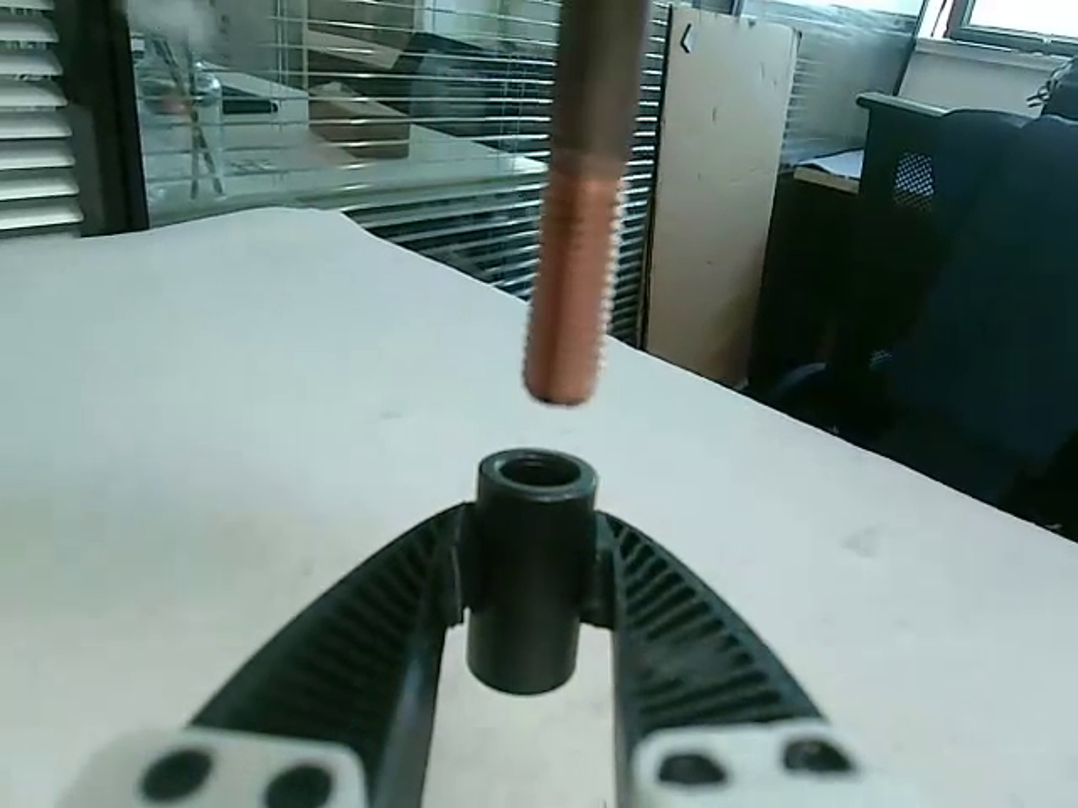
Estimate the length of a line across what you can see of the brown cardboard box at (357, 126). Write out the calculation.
Actual span ≈ 5.7 cm
Opposite edges: (347, 150), (369, 101)
Apparent span = √((369 − 347)² + (150 − 101)²) = 54 px
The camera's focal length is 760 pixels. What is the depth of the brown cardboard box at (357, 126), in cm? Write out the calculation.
Distance from the camera = focal length × actual span / apparent span = 760 × 5.7 / 54 = 80.2 cm
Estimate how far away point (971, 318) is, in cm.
45.9
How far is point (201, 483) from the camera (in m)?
0.343
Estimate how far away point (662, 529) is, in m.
0.359
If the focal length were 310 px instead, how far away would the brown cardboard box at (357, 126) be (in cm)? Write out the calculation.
Distance from the camera = focal length × actual span / apparent span = 310 × 5.7 / 54 = 32.7 cm
